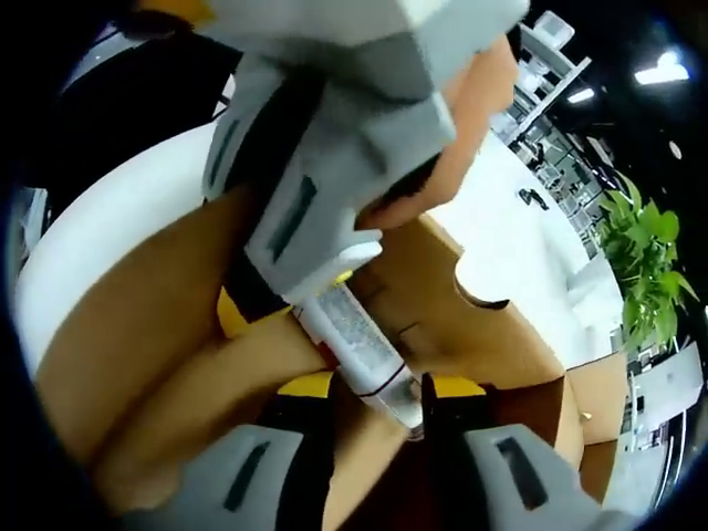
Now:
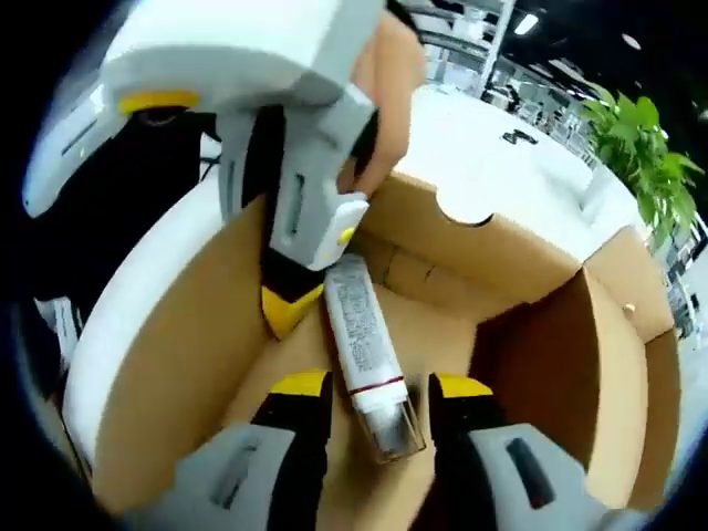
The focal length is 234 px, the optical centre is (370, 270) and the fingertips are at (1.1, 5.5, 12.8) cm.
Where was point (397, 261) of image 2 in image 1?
[378, 301]
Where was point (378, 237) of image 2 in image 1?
[368, 269]
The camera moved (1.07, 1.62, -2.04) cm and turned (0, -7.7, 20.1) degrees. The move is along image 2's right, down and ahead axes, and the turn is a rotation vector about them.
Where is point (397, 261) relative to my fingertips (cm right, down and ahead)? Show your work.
Same point in image 1: (378, 301)
Lens distortion: small
With the camera's turn undone = (378, 301) rotated by (0, 7.7, -20.1) degrees = (420, 291)
Parallax in y = 291 − 261 = 30 px
Pixels from centre = 291 − 270 = 21 px
Depth = (focal length × move down − pixels from centre × move ahead) / parallax = (234 × 1.62 − 21 × (-2.04)) / 30 = (379.08 − (-42.84)) / 30 = 421.92 / 30 = 14.1 cm
Right of the camera = (x − centre x) × depth / focal length = (397 − 370) × 14.1 / 234 = 1.6 cm
Down from the camera = (y − centre y) × depth / focal length = (261 − 270) × 14.1 / 234 = -0.5 cm
From the fingertips = (right, down, depth) − fingertips = (1.6, -0.5, 14.1) − (1.1, 5.5, 12.8) = (0.5, -6.0, 1.3) cm
Is that point where the fingertips would close? no
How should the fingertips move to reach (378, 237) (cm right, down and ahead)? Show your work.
Same point in image 1: (368, 269)
Lens distortion: small
With the camera's turn undone = (368, 269) rotated by (0, 7.7, -20.1) degrees = (399, 264)
Parallax in y = 264 − 237 = 27 px
Pixels from centre = 264 − 270 = -6 px
Depth = (focal length × move down − pixels from centre × move ahead) / parallax = (234 × 1.62 − (-6) × (-2.04)) / 27 = (379.08 − 12.24) / 27 = 366.84 / 27 = 13.6 cm
Right of the camera = (x − centre x) × depth / focal length = (378 − 370) × 13.6 / 234 = 0.5 cm
Down from the camera = (y − centre y) × depth / focal length = (237 − 270) × 13.6 / 234 = -1.9 cm
From the fingertips = (right, down, depth) − fingertips = (0.5, -1.9, 13.6) − (1.1, 5.5, 12.8) = (-0.6, -7.4, 0.8) cm
Is that point where the fingertips would close? no
